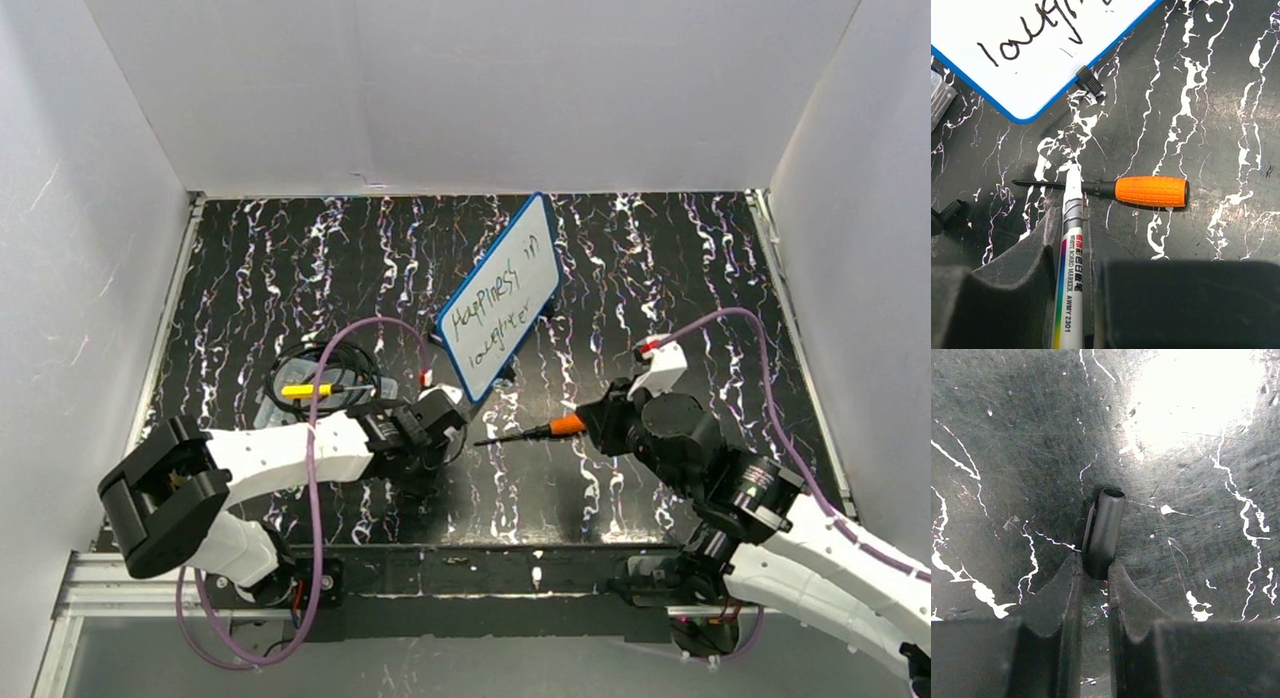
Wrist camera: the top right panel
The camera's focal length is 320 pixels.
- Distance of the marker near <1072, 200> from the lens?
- Maybe 0.157 meters.
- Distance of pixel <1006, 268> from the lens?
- Maybe 0.075 meters.
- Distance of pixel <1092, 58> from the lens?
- Maybe 0.325 meters.
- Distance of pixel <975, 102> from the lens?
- Maybe 0.387 meters.
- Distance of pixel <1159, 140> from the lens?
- Maybe 0.310 meters.
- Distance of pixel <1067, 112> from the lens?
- Maybe 0.346 meters.
